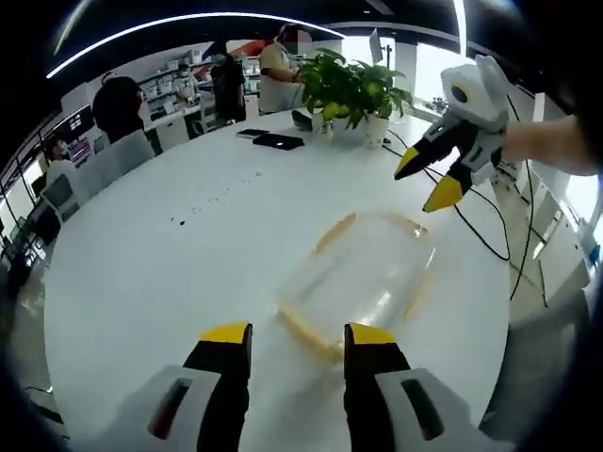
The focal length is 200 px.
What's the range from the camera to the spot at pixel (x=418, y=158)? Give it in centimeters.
Around 19.8 centimeters

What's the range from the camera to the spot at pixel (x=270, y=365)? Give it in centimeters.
Around 16.9 centimeters

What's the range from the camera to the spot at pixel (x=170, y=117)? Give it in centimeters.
Around 193.9 centimeters

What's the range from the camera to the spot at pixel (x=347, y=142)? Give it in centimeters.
Around 59.4 centimeters

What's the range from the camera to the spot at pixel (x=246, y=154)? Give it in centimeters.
Around 53.5 centimeters

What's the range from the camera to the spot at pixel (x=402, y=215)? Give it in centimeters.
Around 33.7 centimeters

